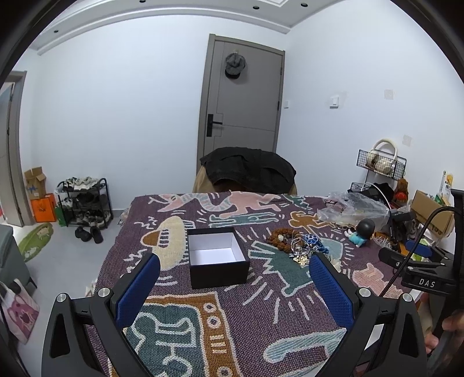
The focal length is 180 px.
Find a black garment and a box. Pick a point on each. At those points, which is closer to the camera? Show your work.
Black garment: at (260, 170), depth ~ 86.3 cm
Box: at (218, 257), depth ~ 37.3 cm
Comparison: 37.3 < 86.3
Answer: box
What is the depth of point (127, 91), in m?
1.270
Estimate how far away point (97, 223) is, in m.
1.429
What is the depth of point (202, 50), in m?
1.292
